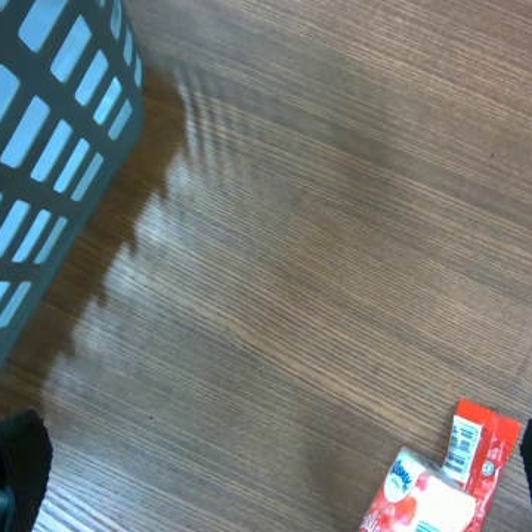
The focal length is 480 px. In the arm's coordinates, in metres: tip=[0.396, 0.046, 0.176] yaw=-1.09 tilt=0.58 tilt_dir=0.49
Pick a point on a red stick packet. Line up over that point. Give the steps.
Red stick packet: pixel (483, 438)
Spot straight below the gripper: (290, 365)
Error right in the picture ≈ 0.109 m
Error up in the picture ≈ -0.040 m
Picture right, in the arm's axes = (cos(yaw), sin(yaw)) = (cos(-1.09), sin(-1.09)) = (0.462, -0.887)
Picture up, in the arm's axes = (-sin(yaw), cos(yaw)) = (0.887, 0.462)
Move = error right · picture right + error up · picture up = 0.109 · (0.462, -0.887) + (-0.040) · (0.887, 0.462) = (0.015, -0.115) m
Target = tip + move = (0.396, 0.046) + (0.015, -0.115) = (0.411, -0.069) m
Length of the move = √(0.015² + (-0.115)²) = 0.116 m
Lined up before moving (within 0.02 m)? 0.116 ≥ 0.02, so no
